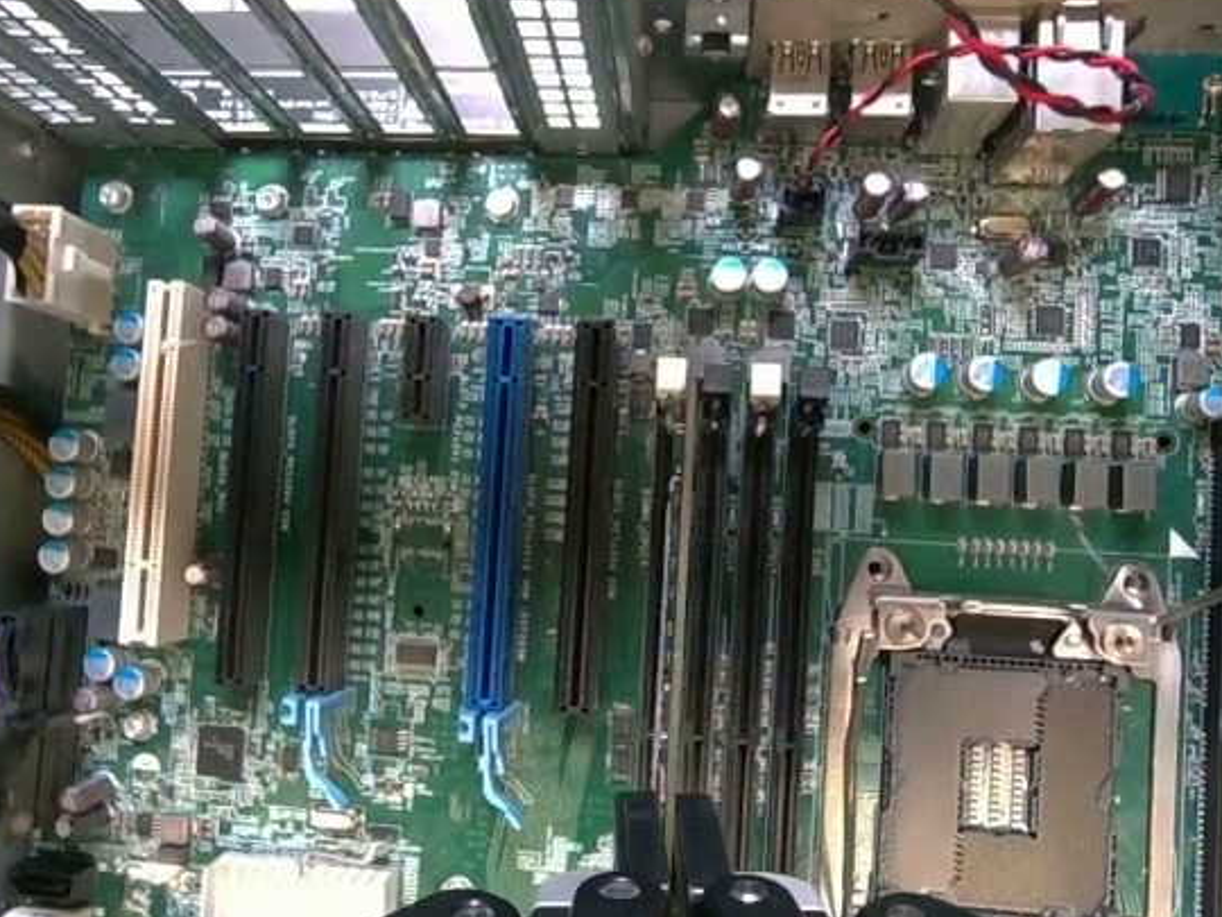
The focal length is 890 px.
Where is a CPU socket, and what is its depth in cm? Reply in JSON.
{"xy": [996, 770], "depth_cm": 19.9}
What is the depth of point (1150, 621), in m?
0.193
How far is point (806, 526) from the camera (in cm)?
20.4
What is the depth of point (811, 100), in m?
0.195
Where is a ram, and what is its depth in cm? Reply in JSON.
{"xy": [668, 612], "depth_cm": 20.7}
